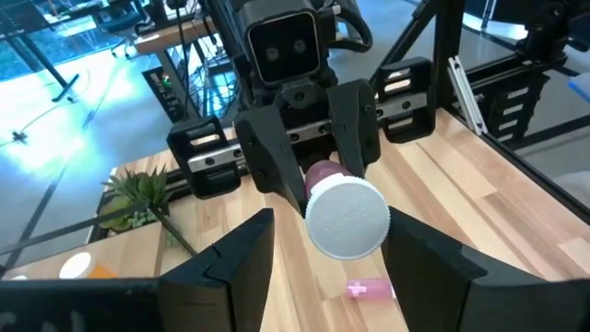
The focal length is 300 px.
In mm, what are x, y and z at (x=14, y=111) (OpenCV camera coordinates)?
(-3289, -670, 3426)

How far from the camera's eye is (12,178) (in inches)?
97.92

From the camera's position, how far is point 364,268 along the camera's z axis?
41.3 cm

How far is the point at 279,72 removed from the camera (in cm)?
20.4

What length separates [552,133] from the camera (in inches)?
63.11

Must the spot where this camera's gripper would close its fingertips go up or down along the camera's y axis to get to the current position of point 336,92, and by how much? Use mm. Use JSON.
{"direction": "up", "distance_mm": 66}

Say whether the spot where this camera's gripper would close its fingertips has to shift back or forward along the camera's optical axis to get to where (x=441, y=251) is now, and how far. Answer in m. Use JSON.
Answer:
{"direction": "back", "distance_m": 0.040}

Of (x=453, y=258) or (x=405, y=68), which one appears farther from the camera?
(x=405, y=68)

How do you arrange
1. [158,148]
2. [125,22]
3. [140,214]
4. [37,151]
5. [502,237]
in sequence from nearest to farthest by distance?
[502,237] → [140,214] → [158,148] → [37,151] → [125,22]

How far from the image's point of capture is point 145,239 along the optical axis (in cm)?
34.1

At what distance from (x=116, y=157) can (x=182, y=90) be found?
0.989 m

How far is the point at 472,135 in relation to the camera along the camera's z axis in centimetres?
54.9

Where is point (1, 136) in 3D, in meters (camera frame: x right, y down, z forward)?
(-3.055, -0.329, 3.046)

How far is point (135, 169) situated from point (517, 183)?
2.533 ft

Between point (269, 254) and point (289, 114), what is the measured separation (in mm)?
126

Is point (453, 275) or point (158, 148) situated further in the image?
point (158, 148)

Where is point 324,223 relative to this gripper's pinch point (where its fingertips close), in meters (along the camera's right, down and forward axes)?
(-0.002, -0.002, -0.018)

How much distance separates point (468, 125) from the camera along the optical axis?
56.3cm

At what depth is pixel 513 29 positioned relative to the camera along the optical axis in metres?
2.609

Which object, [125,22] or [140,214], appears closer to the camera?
[140,214]

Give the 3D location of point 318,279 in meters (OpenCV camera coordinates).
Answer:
(0.028, 0.155, 0.417)

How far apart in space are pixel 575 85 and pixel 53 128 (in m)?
3.913

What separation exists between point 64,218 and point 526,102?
2.496 meters

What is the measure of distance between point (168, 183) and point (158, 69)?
6.432 ft

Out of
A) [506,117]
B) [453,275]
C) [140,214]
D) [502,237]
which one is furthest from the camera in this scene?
[506,117]

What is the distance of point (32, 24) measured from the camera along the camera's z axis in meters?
3.174

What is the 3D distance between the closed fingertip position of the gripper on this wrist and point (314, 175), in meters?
0.026
